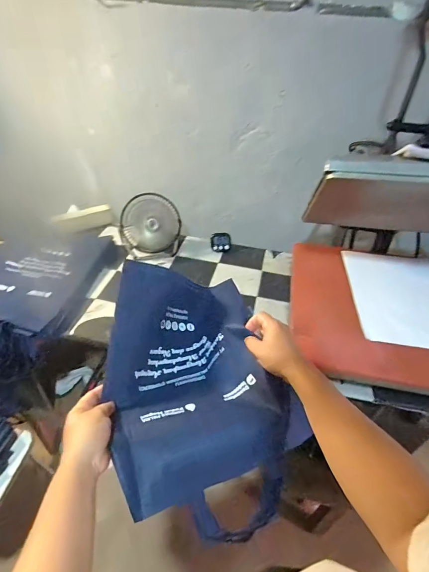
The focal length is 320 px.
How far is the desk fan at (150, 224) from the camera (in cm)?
97.7
